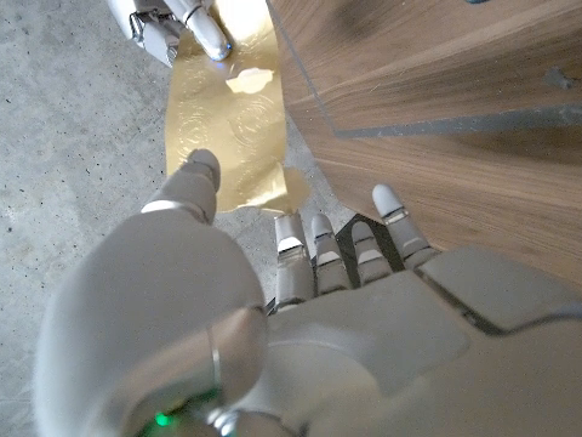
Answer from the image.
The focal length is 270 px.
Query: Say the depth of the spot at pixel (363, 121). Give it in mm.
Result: ~492 millimetres
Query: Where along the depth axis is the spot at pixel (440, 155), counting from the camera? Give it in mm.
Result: ~374 millimetres
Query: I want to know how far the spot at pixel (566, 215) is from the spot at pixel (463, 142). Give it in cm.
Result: ~12.2 centimetres
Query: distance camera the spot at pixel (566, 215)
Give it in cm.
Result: ~27.3 centimetres
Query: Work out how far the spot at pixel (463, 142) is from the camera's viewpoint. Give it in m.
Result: ~0.327 metres
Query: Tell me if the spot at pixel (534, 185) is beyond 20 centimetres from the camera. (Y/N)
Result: Y
